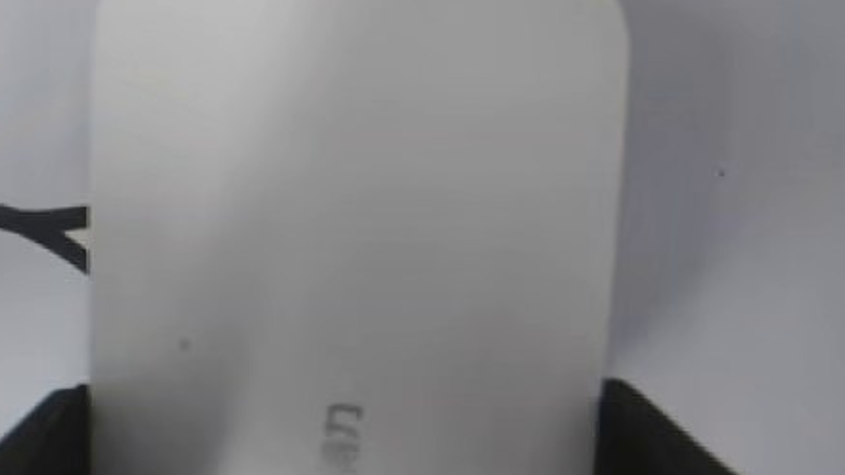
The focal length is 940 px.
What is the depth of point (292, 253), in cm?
10.5
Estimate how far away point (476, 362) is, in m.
0.106
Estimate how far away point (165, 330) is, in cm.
10.6
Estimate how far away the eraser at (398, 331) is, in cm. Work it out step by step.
Real size ≈ 5.8 cm
Edge pixels: (93, 326), (606, 335)
Size in the image = √((606 − 93)² + (335 − 326)²) = 513 px
Distance from the camera = focal length × real size / size in the image = 940 × 5.8 / 513 = 10.6 cm
